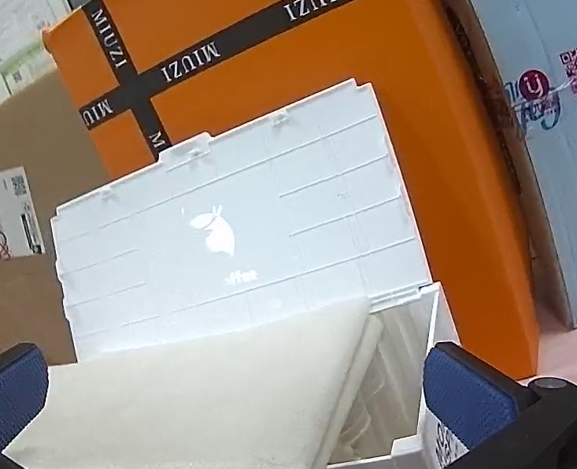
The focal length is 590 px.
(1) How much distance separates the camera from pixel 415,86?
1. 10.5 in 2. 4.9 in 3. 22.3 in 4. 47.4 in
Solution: 1
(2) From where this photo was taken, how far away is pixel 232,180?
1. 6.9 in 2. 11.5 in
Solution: 2
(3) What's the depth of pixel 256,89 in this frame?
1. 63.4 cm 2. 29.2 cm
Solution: 2
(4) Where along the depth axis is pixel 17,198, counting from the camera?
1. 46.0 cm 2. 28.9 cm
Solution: 1
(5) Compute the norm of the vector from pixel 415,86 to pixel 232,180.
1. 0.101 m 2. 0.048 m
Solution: 1
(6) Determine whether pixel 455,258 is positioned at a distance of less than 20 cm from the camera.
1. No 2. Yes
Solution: 1
